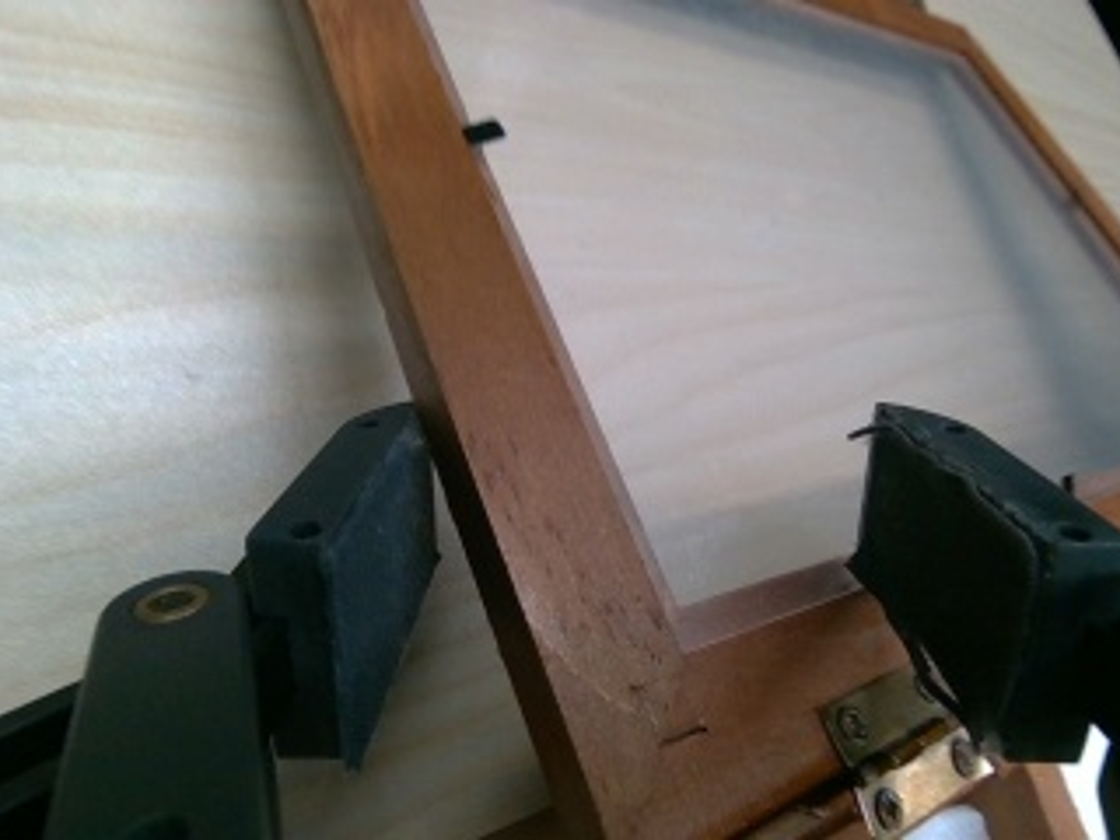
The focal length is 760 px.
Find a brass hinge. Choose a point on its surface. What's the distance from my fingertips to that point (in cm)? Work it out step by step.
Where the fingertips would meet: at (652, 470), depth ≈ 11.4 cm
Brass hinge: at (901, 740), depth ≈ 8.5 cm
Ahead = object depth - fingertip depth = 8.5 - 11.4 = -2.9 cm
Right of the fingertips ≈ 2.6 cm
Down from the fingertips ≈ 2.8 cm
Straight-line distance = √(ahead² + right² + down²) = √((-2.9)² + 2.6² + 2.8²) = 4.8 cm
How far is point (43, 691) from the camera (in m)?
0.089
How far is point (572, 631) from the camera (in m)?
0.070
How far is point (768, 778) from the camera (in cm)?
8.0
